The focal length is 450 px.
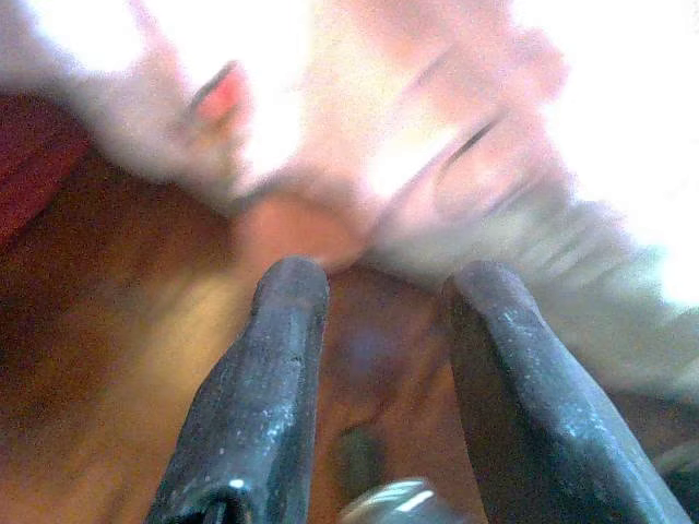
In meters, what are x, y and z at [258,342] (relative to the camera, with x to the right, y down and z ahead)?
(-0.014, 0.012, 0.065)

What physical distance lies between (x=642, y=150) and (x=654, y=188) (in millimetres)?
20

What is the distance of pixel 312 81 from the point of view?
0.197m

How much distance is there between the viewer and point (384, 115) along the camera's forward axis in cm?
19.6

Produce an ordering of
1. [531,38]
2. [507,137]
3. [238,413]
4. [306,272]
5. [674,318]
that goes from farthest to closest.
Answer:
[674,318] → [507,137] → [531,38] → [306,272] → [238,413]

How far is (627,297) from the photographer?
0.796 ft

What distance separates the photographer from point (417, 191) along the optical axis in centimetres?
21.1

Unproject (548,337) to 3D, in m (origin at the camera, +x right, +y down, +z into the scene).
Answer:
(0.030, 0.012, 0.068)

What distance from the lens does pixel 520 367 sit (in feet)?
0.203

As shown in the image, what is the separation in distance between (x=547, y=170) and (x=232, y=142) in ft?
0.480

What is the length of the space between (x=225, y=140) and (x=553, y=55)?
0.148 meters

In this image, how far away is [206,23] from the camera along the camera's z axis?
19.7 cm

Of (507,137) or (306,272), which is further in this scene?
(507,137)

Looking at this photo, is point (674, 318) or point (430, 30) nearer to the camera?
point (430, 30)

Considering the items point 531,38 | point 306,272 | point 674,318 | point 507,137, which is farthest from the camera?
point 674,318

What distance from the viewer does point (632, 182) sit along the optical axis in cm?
20.2

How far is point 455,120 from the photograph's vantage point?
0.192 m

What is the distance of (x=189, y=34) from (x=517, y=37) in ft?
0.465

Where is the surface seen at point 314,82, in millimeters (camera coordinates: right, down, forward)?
(-16, -80, 197)

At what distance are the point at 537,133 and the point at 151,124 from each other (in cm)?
17.7

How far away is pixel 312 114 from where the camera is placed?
204 mm

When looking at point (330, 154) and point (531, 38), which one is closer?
point (531, 38)
